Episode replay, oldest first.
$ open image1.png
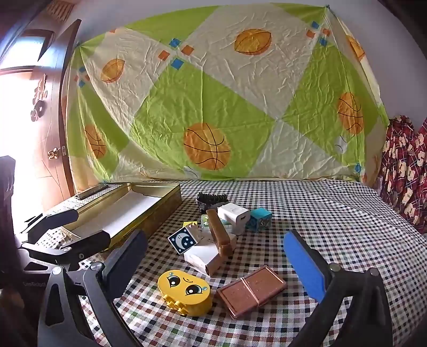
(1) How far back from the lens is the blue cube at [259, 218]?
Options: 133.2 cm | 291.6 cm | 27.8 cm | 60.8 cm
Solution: 27.8 cm
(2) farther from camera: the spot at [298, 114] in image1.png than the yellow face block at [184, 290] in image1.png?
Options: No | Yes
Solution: Yes
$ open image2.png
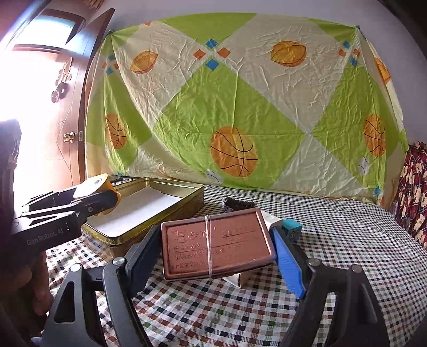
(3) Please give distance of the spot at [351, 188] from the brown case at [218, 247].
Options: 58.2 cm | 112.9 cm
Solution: 58.2 cm
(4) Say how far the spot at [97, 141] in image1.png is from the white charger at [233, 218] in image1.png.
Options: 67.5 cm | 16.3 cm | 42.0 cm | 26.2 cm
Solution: 67.5 cm
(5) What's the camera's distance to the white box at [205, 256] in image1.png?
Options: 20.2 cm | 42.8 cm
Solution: 20.2 cm
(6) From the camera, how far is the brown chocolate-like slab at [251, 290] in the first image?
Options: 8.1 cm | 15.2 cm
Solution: 15.2 cm
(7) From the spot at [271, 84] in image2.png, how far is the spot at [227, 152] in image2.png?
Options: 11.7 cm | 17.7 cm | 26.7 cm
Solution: 26.7 cm
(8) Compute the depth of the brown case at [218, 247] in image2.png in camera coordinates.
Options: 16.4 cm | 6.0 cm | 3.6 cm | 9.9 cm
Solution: 9.9 cm
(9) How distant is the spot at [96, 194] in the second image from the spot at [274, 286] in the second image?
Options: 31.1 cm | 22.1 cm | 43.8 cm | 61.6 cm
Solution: 22.1 cm
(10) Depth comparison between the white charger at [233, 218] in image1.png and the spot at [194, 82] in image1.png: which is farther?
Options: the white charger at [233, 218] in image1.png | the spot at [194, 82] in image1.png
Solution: the spot at [194, 82] in image1.png
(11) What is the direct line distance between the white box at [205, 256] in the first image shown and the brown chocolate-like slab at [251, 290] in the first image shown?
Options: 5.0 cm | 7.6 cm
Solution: 7.6 cm
